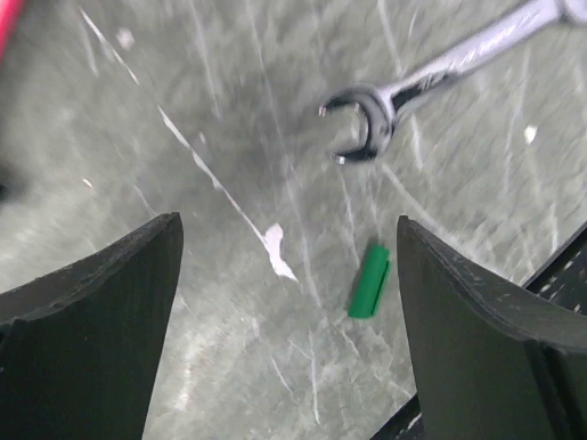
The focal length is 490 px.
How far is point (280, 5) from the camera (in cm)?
26.4
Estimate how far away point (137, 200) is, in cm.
24.4
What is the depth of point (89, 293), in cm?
8.5
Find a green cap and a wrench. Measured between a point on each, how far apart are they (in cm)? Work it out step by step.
Green cap: pixel (373, 277), depth: about 27.6 cm
Wrench: pixel (561, 3), depth: about 30.8 cm
Difference across the image: about 20.6 cm
Depth difference = 30.8 - 27.6 = 3.2 cm
Distance = sqrt(difference across the image^2 + depth difference^2) = sqrt(20.6^2 + 3.2^2) = 20.8 cm
